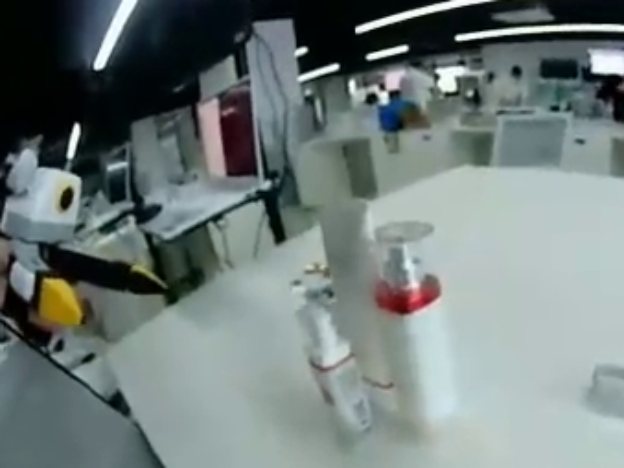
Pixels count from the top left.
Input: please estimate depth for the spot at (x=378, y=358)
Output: about 0.285 m
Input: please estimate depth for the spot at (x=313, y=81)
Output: about 5.695 m
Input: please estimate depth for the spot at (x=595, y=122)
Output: about 2.440 m
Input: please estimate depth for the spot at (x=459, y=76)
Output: about 5.097 m
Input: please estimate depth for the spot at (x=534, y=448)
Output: about 0.219 m
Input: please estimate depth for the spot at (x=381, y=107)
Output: about 3.230 m
